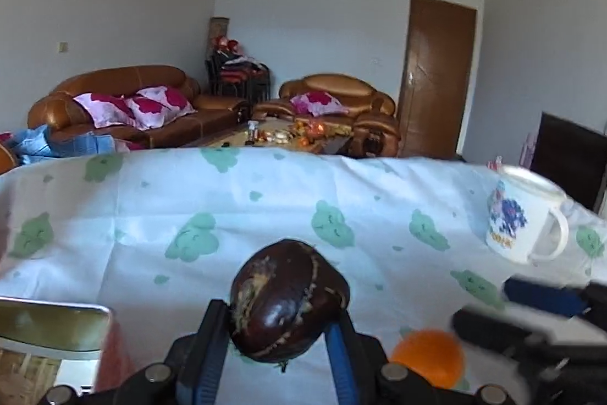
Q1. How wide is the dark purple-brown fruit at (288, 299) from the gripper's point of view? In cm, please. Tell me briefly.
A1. Looks like 4.1 centimeters.

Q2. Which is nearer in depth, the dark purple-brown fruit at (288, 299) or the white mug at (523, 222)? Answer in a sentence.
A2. That would be the dark purple-brown fruit.

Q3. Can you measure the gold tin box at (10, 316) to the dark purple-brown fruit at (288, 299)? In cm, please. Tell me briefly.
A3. Roughly 18.3 centimeters in a straight line.

